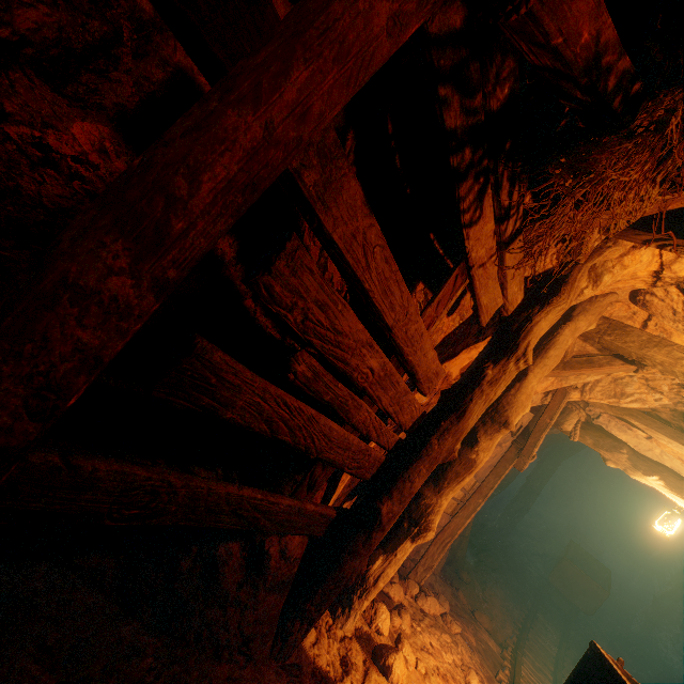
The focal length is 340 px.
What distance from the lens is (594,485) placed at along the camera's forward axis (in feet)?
45.0

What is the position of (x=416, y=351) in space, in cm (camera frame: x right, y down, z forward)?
(47, 6, 215)

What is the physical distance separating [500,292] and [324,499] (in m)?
2.13

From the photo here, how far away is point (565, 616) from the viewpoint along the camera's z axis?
8.70 m

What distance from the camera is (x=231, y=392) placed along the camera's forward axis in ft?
4.49

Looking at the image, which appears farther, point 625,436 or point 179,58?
point 625,436

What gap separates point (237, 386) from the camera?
4.51ft

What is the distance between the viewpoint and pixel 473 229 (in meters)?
1.90

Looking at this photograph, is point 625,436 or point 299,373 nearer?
point 299,373

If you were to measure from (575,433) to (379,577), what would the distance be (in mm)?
4182

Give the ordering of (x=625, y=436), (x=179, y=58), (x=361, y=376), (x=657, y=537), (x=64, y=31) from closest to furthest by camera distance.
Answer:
(x=64, y=31), (x=179, y=58), (x=361, y=376), (x=625, y=436), (x=657, y=537)

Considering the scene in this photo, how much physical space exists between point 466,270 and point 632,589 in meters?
16.9

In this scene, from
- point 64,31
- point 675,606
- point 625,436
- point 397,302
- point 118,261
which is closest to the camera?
point 118,261

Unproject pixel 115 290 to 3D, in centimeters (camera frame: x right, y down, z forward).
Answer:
(-50, -11, 76)

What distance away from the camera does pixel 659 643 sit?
9609 mm

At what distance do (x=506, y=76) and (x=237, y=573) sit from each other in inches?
120

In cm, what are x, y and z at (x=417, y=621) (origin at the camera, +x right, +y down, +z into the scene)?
(102, 378, 463)

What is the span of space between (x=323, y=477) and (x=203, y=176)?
206cm

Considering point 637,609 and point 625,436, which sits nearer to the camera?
point 625,436

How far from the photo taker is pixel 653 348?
3613 millimetres

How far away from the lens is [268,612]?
238 centimetres

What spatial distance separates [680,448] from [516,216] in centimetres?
487

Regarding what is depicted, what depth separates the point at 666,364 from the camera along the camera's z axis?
351 centimetres
